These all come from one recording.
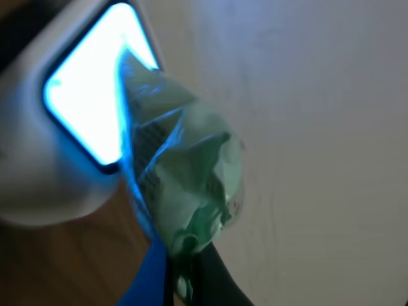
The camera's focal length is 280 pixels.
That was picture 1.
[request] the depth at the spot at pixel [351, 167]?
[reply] roughly 31.5 cm
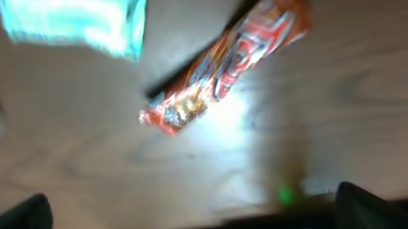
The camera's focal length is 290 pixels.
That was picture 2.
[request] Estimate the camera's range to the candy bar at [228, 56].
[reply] roughly 23.2 cm
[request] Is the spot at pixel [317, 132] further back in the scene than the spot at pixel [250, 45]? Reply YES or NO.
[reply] YES
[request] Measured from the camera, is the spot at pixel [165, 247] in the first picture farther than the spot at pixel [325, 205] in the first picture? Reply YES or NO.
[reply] NO
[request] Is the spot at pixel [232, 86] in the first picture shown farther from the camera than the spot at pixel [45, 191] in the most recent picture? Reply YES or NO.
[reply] NO
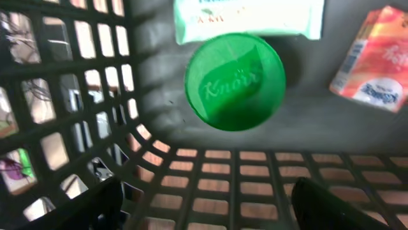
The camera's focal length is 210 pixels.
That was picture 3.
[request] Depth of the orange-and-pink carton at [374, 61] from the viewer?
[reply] roughly 17.0 cm
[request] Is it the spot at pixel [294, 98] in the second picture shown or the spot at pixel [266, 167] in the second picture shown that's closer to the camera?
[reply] the spot at pixel [294, 98] in the second picture shown
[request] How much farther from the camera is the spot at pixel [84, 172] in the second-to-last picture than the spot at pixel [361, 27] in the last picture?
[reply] 16.9 cm
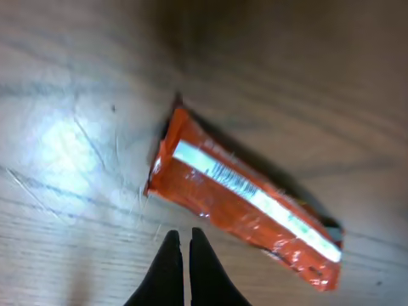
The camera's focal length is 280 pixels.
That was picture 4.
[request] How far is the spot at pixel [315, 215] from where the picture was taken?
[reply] roughly 20.1 cm
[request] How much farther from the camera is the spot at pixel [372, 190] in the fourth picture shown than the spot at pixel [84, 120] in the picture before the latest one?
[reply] 6.0 cm
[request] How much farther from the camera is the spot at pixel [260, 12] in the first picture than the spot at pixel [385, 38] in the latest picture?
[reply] 4.1 cm
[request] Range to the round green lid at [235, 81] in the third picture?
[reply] roughly 13.6 cm
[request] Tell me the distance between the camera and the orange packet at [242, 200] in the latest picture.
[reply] roughly 16.7 cm
